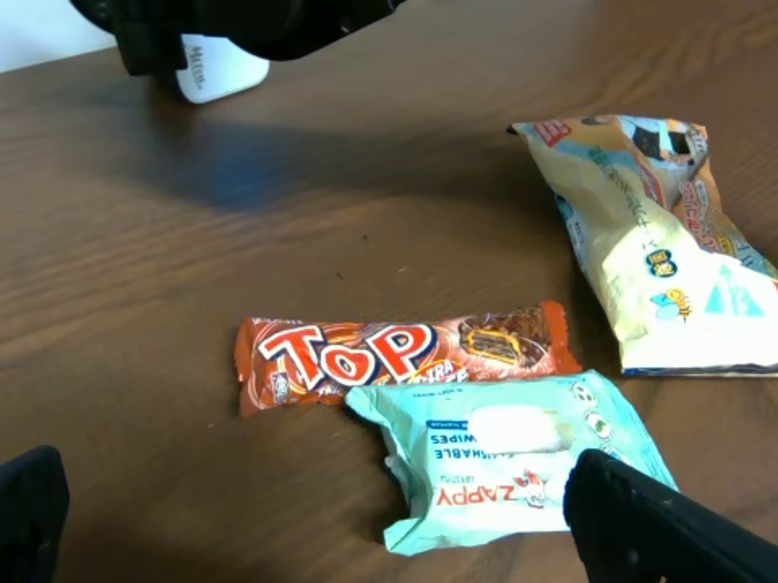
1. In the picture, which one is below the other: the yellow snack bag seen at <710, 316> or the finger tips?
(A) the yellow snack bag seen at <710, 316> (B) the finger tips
(B) the finger tips
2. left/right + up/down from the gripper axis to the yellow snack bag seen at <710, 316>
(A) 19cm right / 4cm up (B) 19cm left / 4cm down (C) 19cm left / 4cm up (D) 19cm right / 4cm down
(D) 19cm right / 4cm down
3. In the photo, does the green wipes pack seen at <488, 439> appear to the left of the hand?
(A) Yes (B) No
(B) No
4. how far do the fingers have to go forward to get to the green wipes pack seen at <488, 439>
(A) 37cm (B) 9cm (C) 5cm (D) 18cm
(B) 9cm
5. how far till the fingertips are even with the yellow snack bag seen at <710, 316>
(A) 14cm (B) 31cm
(A) 14cm
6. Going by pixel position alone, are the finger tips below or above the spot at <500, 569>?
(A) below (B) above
(B) above
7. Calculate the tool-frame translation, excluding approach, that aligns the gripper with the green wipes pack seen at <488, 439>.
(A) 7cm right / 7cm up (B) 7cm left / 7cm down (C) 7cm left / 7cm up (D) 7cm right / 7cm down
(D) 7cm right / 7cm down
